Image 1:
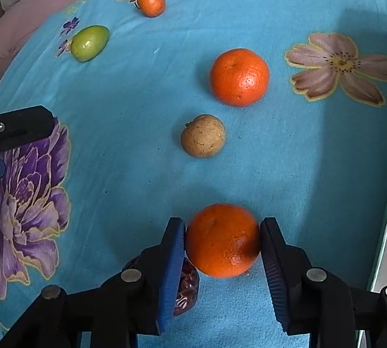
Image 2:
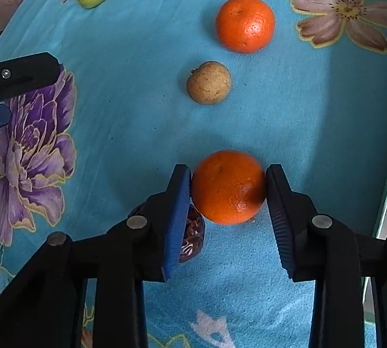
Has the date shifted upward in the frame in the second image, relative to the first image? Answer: yes
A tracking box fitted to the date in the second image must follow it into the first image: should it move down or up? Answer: down
